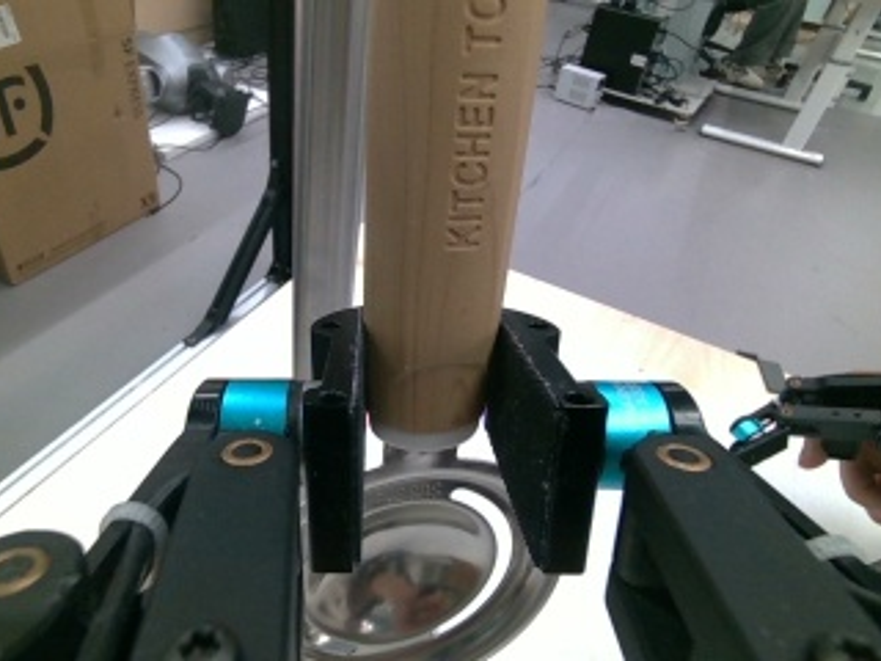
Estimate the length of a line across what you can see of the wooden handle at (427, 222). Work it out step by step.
Physical size ≈ 2.2 cm
Opposite edges: (368, 219), (514, 227)
Size in the image = sqrt((514 - 368)^2 + (227 - 219)^2) = 146 px
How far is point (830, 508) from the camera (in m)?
0.443
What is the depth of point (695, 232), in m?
2.019
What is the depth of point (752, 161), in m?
2.558
